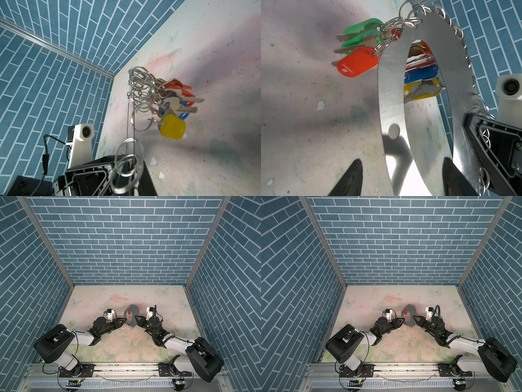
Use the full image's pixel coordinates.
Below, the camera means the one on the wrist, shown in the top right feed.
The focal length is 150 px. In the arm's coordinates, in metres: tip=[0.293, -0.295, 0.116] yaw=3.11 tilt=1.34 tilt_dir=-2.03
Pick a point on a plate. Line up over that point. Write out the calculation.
Plate: at (391, 94)
Going straight down, the gripper lands at: (399, 165)
Error right in the image ≈ -0.024 m
Error up in the image ≈ 0.033 m
Image right, in the arm's axes = (cos(yaw), sin(yaw)) = (cos(3.11), sin(3.11)) = (-1.000, 0.032)
Image up, in the arm's axes = (-sin(yaw), cos(yaw)) = (-0.032, -1.000)
Move = error right × image right + error up × image up = -0.024 × (-1.000, 0.032) + 0.033 × (-0.032, -1.000) = (0.023, -0.034) m
Goal = tip + move = (0.293, -0.295) + (0.023, -0.034) = (0.316, -0.329) m
Distance to move = √(0.023² + (-0.034)²) = 0.041 m
Already lined up (within 0.02 m)? 0.041 ≥ 0.02, so no
